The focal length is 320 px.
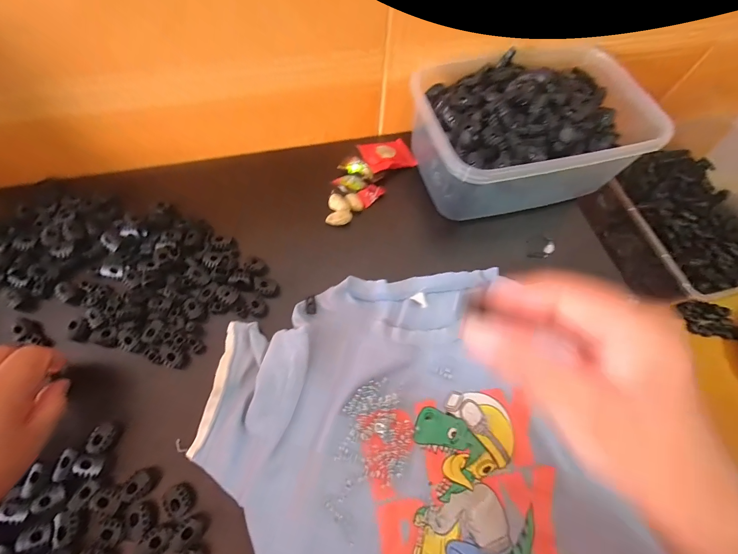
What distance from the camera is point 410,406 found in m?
0.278

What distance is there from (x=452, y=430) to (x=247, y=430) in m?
0.171

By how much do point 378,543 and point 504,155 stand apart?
343 millimetres

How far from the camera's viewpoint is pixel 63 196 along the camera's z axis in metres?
0.336

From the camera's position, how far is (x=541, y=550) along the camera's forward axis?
0.786 ft

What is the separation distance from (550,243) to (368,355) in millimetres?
243

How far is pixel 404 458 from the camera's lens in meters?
0.260

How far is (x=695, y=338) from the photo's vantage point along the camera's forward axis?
0.547 m

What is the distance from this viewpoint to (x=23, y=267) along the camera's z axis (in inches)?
11.78

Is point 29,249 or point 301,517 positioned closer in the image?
point 301,517

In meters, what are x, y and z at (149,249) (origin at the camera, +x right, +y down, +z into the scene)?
(-0.221, -0.028, 0.320)

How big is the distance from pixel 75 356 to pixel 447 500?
345 mm

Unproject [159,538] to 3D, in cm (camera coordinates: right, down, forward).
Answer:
(-15.1, 18.7, 22.8)

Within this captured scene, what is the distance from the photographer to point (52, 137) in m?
0.317

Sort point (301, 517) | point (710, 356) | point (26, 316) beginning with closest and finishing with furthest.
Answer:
1. point (301, 517)
2. point (26, 316)
3. point (710, 356)

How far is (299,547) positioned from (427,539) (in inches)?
3.73

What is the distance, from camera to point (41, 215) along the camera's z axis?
1.056ft

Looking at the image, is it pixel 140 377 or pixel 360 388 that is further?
pixel 140 377

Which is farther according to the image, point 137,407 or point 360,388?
point 137,407

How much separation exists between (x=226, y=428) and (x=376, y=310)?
0.161 meters

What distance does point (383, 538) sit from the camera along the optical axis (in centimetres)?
23.7

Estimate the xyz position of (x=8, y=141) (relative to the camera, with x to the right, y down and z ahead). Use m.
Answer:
(-0.349, -0.131, 0.307)

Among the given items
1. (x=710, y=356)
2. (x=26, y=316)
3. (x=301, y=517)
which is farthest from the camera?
(x=710, y=356)
